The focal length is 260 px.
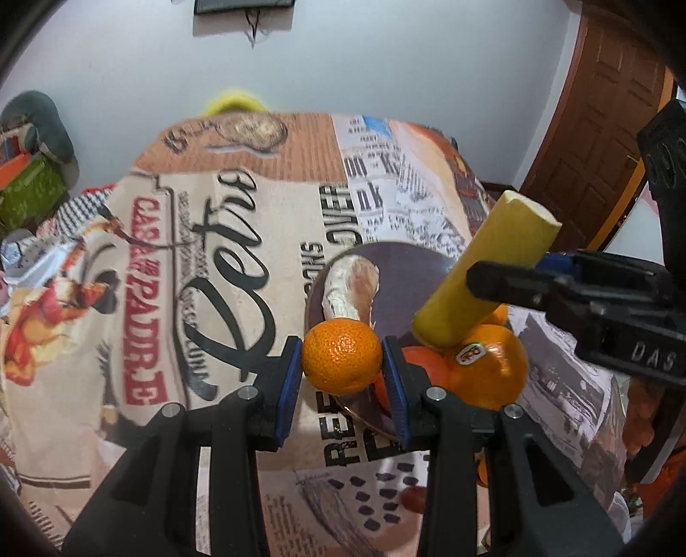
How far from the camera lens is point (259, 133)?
1.265ft

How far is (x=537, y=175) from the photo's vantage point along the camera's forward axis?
5.121 feet

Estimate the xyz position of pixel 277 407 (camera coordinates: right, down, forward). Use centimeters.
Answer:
(-2.1, 4.1, 7.3)

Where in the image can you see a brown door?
(600, 124)

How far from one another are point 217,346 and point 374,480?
14.7 cm

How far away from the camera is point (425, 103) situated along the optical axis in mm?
1151

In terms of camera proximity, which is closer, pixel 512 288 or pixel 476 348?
pixel 512 288

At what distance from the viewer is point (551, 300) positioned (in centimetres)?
7.7

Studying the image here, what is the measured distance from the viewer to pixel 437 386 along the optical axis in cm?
7.9

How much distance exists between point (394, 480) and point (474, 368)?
92 mm

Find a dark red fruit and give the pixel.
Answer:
[413, 498]

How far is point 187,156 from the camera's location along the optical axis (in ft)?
1.001

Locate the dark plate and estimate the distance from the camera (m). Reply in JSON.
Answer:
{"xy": [402, 266], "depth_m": 0.256}

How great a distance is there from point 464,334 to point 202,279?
208mm

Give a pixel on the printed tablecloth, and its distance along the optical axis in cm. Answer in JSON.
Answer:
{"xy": [205, 266], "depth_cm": 21.4}

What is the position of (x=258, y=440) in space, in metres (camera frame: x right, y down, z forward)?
(-0.025, 0.048, 0.063)

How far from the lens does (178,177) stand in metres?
0.289

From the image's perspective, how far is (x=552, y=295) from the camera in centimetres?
7.7

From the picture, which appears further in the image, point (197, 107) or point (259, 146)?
point (197, 107)

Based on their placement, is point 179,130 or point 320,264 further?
point 179,130

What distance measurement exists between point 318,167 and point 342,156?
5.4 cm
